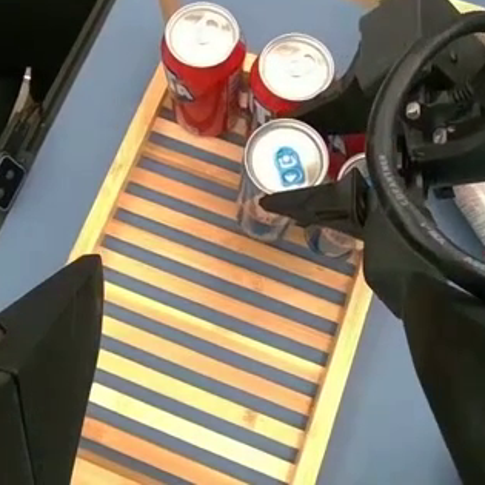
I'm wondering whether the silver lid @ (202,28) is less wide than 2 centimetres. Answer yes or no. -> no
